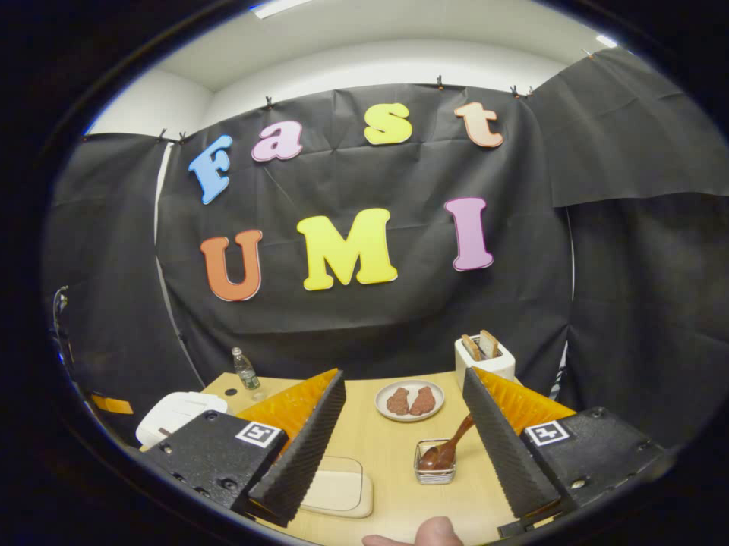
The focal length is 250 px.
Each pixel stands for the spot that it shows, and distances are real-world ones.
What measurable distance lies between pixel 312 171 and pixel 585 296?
4.218ft

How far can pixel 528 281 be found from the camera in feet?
2.73

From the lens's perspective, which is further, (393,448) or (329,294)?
(329,294)

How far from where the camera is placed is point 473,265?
2.849ft

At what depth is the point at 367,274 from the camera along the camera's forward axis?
3.023ft

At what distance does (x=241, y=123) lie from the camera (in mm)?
909

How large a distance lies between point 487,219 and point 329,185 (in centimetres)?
65.2

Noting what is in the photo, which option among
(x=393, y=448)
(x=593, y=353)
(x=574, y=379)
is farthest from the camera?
(x=574, y=379)

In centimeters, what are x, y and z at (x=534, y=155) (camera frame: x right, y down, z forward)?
(77.2, -64.8, 82.0)

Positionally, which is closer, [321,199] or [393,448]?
[393,448]

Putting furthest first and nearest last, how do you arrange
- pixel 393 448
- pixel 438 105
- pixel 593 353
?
pixel 438 105 → pixel 593 353 → pixel 393 448

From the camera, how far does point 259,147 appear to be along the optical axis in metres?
0.92

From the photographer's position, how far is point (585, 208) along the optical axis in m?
0.65

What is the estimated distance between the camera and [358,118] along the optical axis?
3.018 feet

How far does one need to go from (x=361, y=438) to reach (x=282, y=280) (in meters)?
0.70

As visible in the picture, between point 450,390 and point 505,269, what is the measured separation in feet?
1.86

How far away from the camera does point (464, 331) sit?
0.88 m

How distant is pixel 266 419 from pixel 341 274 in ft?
2.79

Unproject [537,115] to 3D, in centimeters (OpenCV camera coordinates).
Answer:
(86.6, -98.1, 78.1)

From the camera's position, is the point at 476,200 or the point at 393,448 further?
the point at 476,200

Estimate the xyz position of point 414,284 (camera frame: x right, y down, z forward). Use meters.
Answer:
(0.184, 0.050, 0.893)

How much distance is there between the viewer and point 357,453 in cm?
42.7

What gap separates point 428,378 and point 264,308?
693mm
